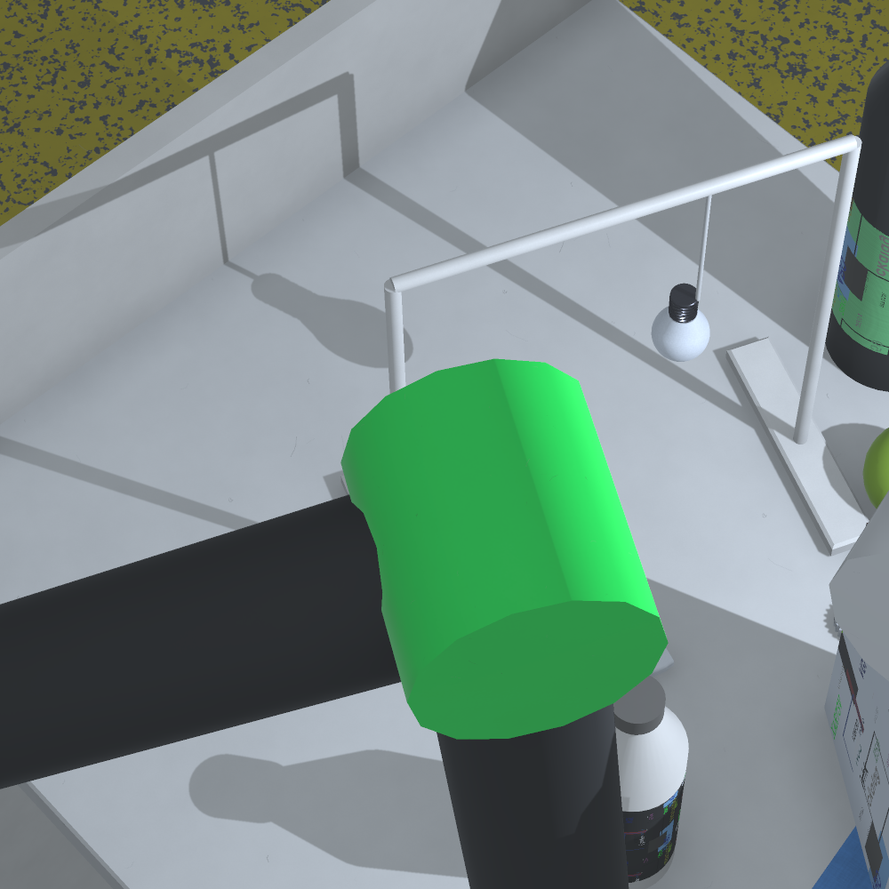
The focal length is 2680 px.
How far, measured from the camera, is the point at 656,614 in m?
0.790

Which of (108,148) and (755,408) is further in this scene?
(108,148)

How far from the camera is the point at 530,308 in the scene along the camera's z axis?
5.784ft

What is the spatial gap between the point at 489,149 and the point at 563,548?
1081 mm

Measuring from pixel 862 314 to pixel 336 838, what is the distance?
0.461 m

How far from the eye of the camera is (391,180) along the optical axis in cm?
182.3

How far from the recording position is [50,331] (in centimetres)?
169.1

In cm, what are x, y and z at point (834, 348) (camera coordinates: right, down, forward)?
(25.1, -6.2, 172.7)

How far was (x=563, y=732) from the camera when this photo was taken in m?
0.870

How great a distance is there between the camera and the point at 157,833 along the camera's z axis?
1.563m

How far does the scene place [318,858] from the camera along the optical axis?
5.095 feet

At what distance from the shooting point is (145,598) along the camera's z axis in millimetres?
862

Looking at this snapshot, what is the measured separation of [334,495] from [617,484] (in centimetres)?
17.8

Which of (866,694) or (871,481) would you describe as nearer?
(866,694)

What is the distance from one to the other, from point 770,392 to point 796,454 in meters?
0.049

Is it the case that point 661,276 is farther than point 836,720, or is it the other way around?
point 661,276

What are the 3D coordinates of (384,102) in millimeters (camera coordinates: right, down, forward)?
(-40, -229, 1798)

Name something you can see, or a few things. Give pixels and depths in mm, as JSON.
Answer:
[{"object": "bulb", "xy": [681, 326], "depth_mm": 1526}]
